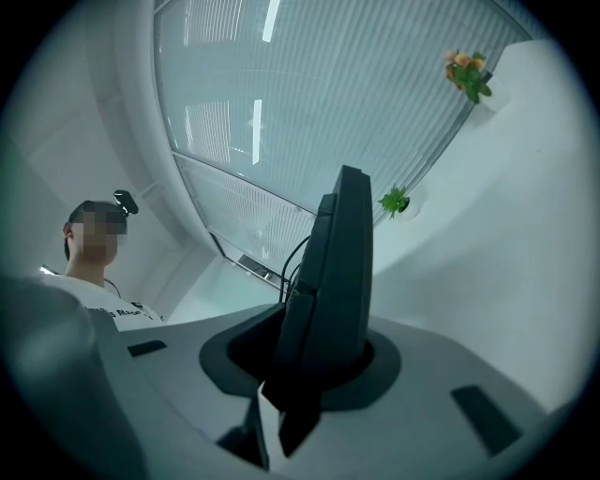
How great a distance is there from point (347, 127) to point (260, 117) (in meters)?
0.346

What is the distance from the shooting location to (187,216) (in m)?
1.654

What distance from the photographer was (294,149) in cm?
51.8

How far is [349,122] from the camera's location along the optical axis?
1.206 feet

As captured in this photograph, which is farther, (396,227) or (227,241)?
(227,241)

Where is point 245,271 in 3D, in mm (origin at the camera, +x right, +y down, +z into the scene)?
(-1055, 649, 2566)

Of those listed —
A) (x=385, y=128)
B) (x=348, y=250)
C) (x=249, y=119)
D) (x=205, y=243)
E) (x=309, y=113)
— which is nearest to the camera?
(x=348, y=250)

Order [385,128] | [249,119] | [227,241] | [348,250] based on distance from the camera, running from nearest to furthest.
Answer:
[348,250]
[385,128]
[249,119]
[227,241]

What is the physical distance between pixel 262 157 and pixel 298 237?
542 mm

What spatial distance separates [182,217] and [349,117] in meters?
2.476

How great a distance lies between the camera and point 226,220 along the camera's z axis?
4.065ft

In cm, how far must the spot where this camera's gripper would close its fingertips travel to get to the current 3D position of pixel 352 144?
51.7

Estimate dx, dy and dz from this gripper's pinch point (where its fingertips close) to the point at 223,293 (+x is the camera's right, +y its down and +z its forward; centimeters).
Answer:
(-139.7, 98.0, 220.2)

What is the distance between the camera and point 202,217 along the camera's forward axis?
1.483 m

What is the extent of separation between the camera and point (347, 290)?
0.063 m

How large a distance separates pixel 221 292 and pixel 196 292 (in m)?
0.515

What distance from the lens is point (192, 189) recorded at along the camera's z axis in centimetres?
114.4

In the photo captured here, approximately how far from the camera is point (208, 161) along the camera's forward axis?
0.766 meters

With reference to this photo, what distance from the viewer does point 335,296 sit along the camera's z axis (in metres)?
0.062

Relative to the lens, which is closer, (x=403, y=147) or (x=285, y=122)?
(x=403, y=147)

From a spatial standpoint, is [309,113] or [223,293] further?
[223,293]

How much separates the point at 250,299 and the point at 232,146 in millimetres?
2427

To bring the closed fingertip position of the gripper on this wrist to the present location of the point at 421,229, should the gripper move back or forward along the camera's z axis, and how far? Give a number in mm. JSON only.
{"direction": "forward", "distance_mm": 177}

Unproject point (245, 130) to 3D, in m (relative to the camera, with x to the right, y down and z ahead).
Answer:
(-0.248, -0.479, 0.524)

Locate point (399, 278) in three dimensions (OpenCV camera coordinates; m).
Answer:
(0.241, 0.100, 0.295)

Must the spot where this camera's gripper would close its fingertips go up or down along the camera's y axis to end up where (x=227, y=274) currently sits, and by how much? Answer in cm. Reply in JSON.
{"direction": "down", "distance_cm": 64.7}

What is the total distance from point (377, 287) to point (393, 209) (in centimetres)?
23.1
